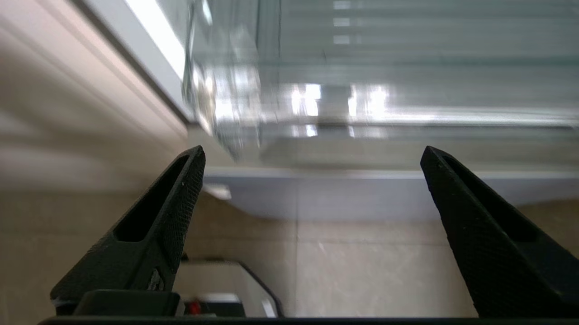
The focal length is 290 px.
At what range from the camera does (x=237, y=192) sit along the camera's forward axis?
1.767 feet

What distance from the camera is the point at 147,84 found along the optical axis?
1.168ft

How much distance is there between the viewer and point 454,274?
1.031 meters

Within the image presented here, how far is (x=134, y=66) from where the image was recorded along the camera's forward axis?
322mm

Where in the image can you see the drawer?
[317,113]

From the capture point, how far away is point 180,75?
0.311 metres
